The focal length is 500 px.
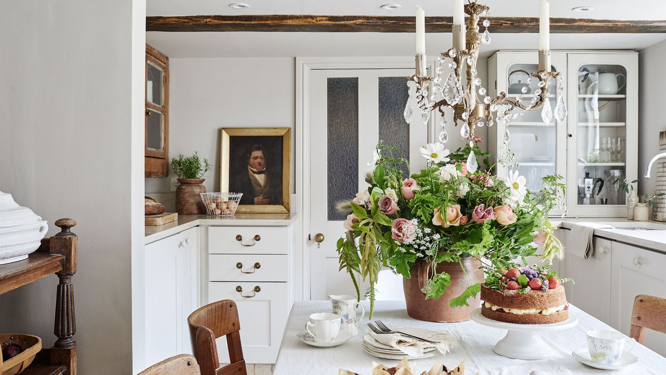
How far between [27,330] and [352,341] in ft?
4.20

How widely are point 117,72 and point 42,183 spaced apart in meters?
0.50

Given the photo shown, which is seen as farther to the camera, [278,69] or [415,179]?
[278,69]

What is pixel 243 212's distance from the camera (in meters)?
3.79

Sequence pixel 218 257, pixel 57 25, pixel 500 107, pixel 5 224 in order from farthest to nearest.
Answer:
pixel 218 257 → pixel 500 107 → pixel 57 25 → pixel 5 224

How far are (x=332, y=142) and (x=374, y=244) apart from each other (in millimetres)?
2469

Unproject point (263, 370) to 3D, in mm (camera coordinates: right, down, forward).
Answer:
(-437, 1147, 3141)

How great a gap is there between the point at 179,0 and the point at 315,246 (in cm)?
196

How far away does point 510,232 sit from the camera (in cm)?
141

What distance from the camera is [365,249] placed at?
1.37 metres

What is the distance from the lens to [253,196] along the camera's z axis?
12.5 feet

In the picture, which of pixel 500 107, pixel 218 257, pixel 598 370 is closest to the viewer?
pixel 598 370

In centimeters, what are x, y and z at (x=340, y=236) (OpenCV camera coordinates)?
(5, 37, 375)

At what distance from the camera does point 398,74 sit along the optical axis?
3.78m

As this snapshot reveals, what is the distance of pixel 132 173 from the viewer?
185 cm

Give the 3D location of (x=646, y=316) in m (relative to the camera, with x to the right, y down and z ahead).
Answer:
(0.95, 0.39, 1.52)

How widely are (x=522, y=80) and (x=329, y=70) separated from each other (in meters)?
1.41

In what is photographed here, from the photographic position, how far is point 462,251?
1.36 metres

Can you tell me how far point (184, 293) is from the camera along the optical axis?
292cm

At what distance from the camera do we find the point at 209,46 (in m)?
3.50

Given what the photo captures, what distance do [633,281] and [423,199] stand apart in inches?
77.6

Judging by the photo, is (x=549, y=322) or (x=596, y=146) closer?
(x=549, y=322)

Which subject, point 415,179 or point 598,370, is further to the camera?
point 415,179
